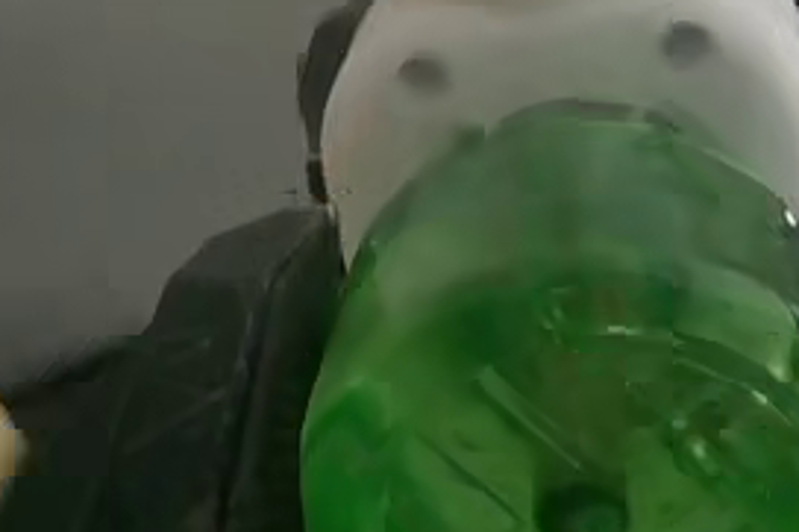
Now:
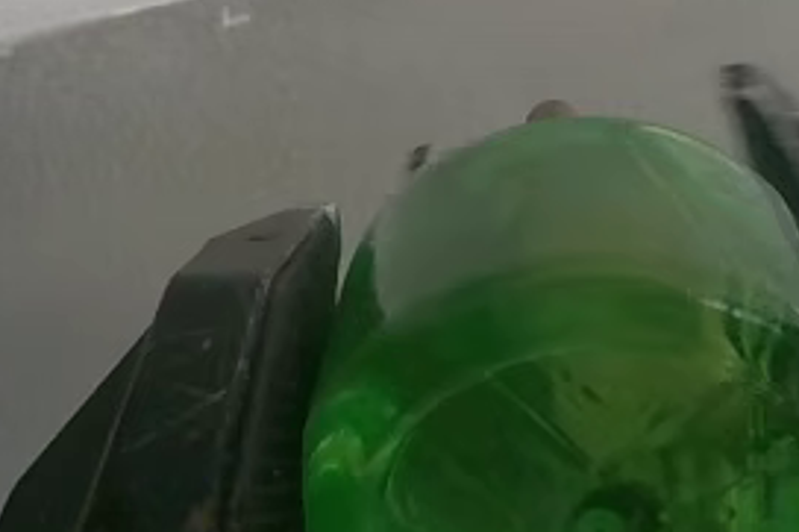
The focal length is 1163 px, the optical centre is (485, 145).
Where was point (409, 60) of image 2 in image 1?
out of view
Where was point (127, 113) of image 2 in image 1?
out of view
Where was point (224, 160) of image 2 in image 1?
out of view
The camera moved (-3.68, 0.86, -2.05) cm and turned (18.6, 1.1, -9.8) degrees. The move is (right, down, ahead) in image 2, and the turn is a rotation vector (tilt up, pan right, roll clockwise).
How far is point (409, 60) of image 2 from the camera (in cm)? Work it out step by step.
Same point in image 1: out of view, so can't triangulate
Depth by eye ≈ 62.8 cm
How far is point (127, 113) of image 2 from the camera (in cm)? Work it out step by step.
Same point in image 1: out of view, so can't triangulate
Depth by eye ≈ 63.8 cm
